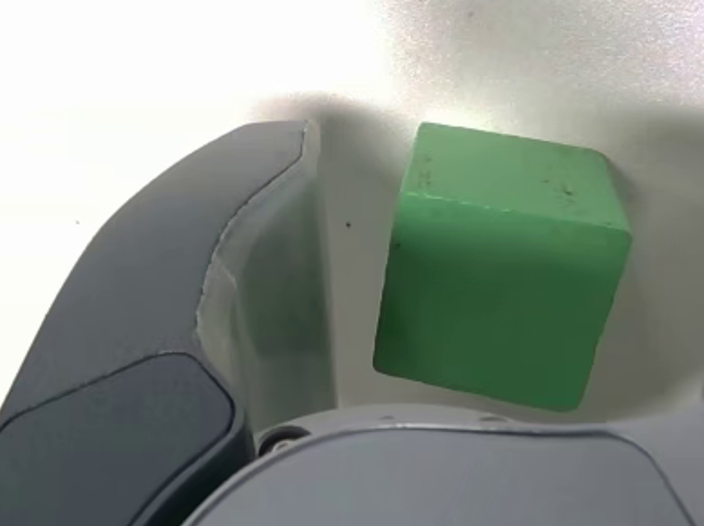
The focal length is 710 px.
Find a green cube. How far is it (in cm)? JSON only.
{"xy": [498, 273], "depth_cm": 12.4}
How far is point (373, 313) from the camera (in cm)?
18.0
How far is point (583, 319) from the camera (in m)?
0.12
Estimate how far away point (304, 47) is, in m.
0.16
